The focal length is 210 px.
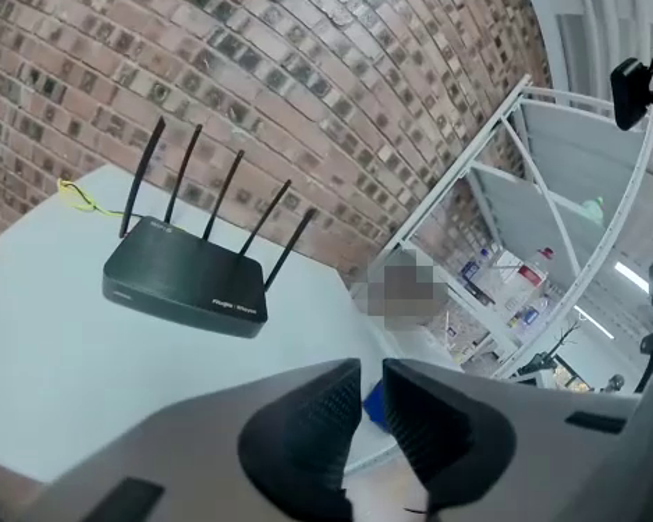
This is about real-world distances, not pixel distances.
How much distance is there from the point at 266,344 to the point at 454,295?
1.794 ft

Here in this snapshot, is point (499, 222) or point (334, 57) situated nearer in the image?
point (334, 57)

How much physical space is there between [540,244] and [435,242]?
54.8 centimetres

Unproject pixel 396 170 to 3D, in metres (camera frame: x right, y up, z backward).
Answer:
(0.242, 0.330, -0.687)

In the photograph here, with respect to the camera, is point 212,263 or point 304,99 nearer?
point 212,263

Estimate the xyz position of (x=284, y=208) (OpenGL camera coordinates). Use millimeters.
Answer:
(-134, 165, -660)

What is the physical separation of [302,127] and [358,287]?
63.5cm

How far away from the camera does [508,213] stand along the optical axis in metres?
0.753

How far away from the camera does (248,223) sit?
652 millimetres

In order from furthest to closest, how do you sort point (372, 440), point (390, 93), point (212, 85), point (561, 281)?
1. point (561, 281)
2. point (390, 93)
3. point (212, 85)
4. point (372, 440)

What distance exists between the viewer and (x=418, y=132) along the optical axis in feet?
2.038

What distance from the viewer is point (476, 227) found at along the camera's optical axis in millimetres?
1034

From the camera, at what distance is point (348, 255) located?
85.2 cm

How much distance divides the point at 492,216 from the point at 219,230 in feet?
4.170

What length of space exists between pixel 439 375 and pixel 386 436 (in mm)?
373

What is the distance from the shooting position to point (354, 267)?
901mm

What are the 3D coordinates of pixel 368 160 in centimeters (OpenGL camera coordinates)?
(12.9, 33.3, -64.0)

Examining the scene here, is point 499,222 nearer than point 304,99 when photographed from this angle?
No

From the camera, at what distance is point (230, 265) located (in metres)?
0.410

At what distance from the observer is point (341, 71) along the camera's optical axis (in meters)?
0.461

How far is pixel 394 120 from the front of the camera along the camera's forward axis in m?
0.578

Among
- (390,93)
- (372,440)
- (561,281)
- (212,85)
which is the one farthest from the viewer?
(561,281)

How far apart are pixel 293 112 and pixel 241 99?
138 mm
